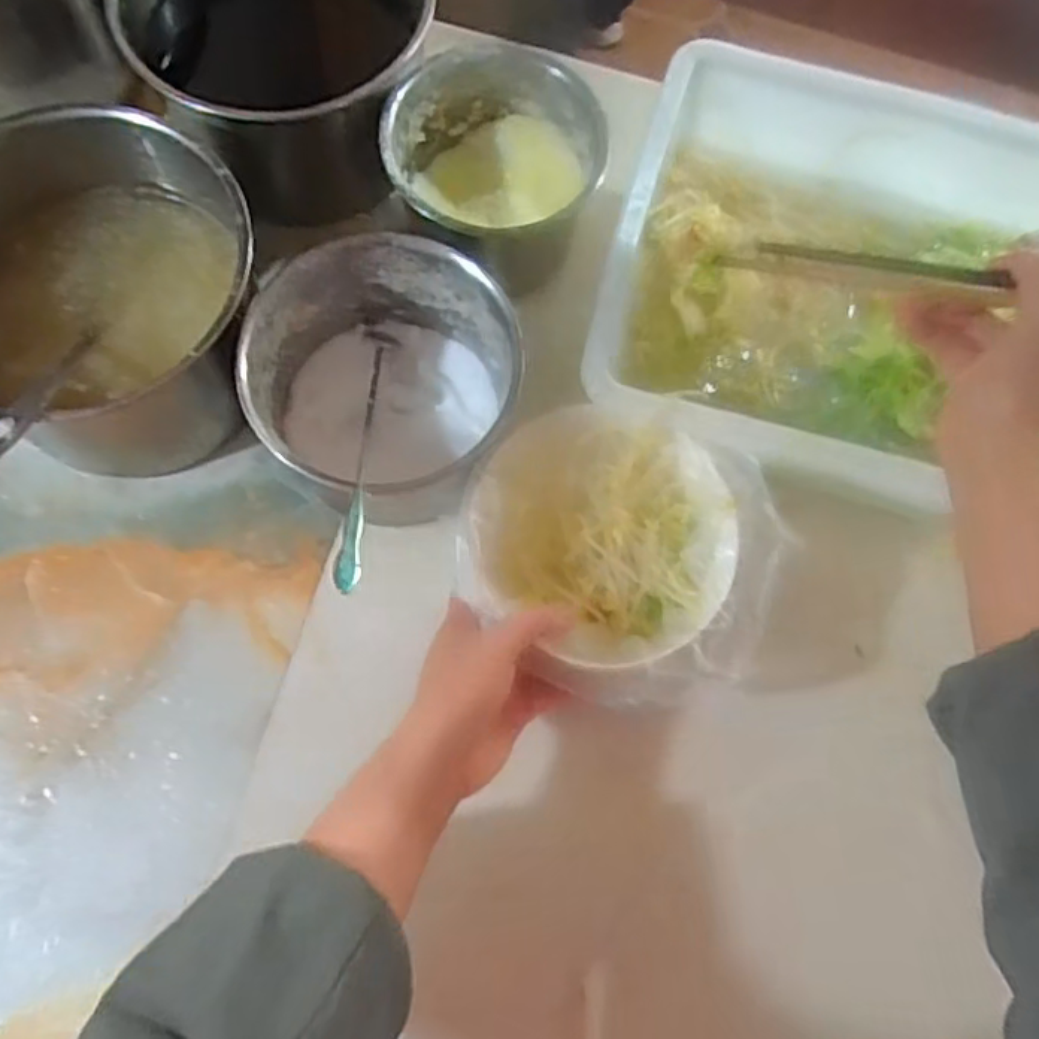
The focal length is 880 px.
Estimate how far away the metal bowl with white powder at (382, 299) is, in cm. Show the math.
Edge pixels: (378, 231), (378, 525)
Actual size ≈ 18.4 cm
Size in the image = 525 - 231 = 294 px
Distance = focal length × actual size / size in the image = 880 × 18.4 / 294 = 55.1 cm
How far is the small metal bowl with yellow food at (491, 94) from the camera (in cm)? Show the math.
Edge pixels: (394, 90), (571, 241)
Actual size ≈ 16.0 cm
Size in the image = √((571 - 394)² + (241 - 90)²) = 233 px
Distance = focal length × actual size / size in the image = 880 × 16.0 / 233 = 60.4 cm
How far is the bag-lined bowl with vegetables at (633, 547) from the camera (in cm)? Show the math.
Edge pixels: (456, 540), (793, 540)
Actual size ≈ 19.6 cm
Size in the image = 793 - 456 = 337 px
Distance = focal length × actual size / size in the image = 880 × 19.6 / 337 = 51.2 cm
